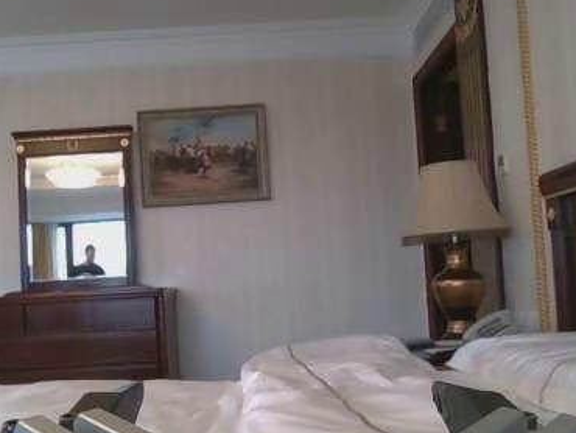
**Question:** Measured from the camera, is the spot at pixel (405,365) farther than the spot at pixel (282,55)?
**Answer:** No

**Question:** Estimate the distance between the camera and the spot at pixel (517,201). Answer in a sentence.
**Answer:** The spot at pixel (517,201) lies at roughly 245 centimeters from the camera.

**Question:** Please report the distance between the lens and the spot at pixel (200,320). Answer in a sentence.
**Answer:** Measured from the camera, the spot at pixel (200,320) is 370 centimeters away.

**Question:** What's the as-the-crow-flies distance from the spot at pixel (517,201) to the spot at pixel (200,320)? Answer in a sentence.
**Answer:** A string stretched from the spot at pixel (517,201) to the spot at pixel (200,320) would measure 203 centimeters.

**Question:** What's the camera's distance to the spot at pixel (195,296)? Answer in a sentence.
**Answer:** In camera coordinates, the spot at pixel (195,296) has a depth of 371 centimeters.

